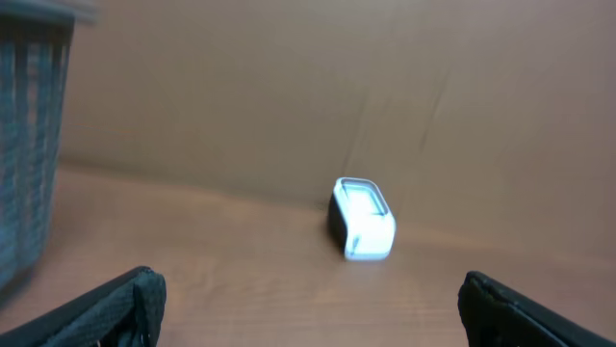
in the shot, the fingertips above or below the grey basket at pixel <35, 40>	below
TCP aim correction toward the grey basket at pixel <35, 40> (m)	left: 0.196, then up: 0.061
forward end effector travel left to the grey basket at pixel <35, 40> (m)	0.171
